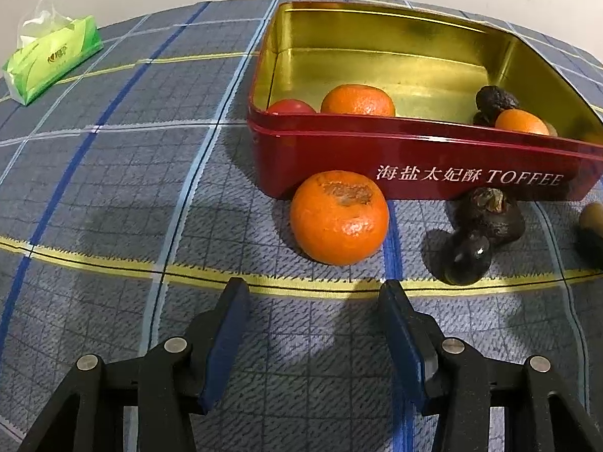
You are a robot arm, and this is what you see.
Question: From the camera's view, which side of the green tissue pack faces away from the shiny dark fruit at (466, 253), left or right, so a sideways reach there won't hit the shiny dark fruit at (466, 253)?
Answer: left

Question: Would a gripper moving from the green tissue pack to the shiny dark fruit at (466, 253) need to go leftward in the frame?
Answer: no

Question: Measuring each object's horizontal distance from the right edge of the image, which is farther, the dark wrinkled fruit at (486, 210) or the mandarin at (340, 215)?
Answer: the mandarin

